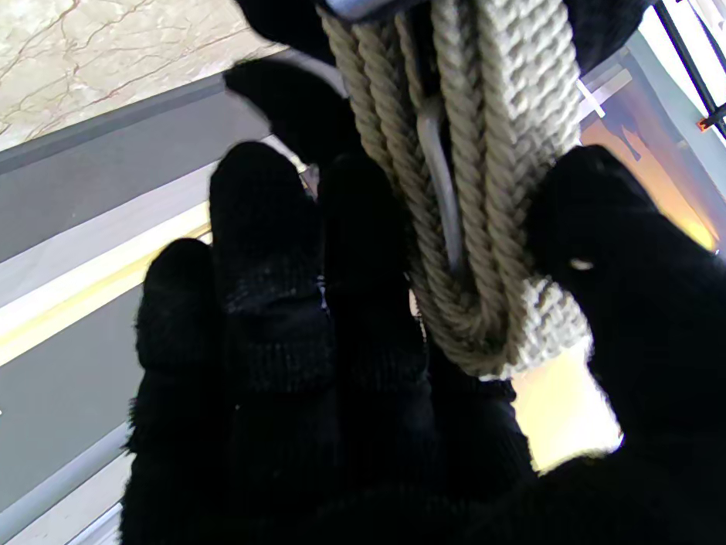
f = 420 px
Seen from the camera, the surface at (669, 202) lies at a depth of 30.4 inches.
The distance from the camera to the surface at (606, 488) is 1.9 inches.
The depth gap between the surface at (722, 461) and the farther surface at (69, 167) is 12.8 inches.
The direct distance between the surface at (623, 240) and the surface at (669, 202) works out to 35.0 inches.
The distance from the camera to the surface at (676, 257) is 2.5 inches.
In camera coordinates, the surface at (623, 240) has a depth of 2.7 inches.
In camera coordinates, the surface at (315, 327) has a depth of 3.2 inches.
